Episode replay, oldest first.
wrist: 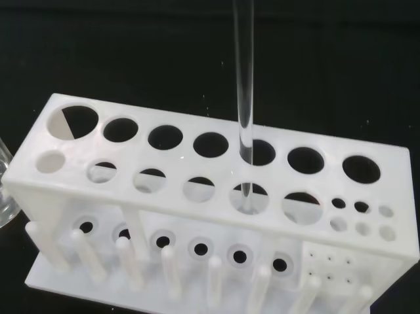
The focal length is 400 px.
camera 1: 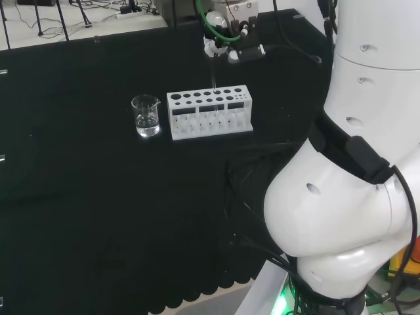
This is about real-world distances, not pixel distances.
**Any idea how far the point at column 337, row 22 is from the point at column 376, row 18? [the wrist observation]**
around 2 inches

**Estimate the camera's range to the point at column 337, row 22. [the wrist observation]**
around 18 inches

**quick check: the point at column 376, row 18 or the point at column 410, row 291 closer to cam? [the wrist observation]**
the point at column 410, row 291

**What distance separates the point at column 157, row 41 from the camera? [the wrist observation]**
around 17 inches

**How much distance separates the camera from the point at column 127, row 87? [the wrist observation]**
around 15 inches

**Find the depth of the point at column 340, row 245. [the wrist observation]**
around 8 inches

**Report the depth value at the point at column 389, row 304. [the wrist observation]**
around 11 inches

